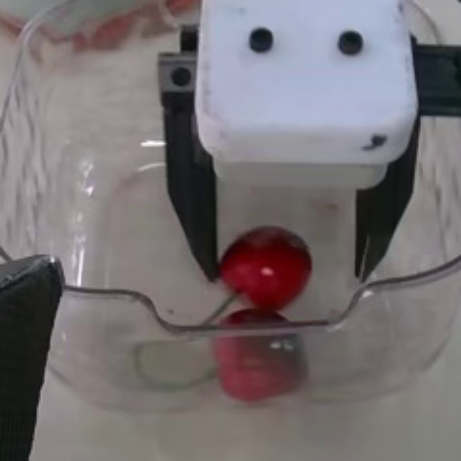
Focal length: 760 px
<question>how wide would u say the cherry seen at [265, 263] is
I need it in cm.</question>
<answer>Roughly 2.8 cm.</answer>
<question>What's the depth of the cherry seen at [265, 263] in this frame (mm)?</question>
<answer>About 257 mm.</answer>
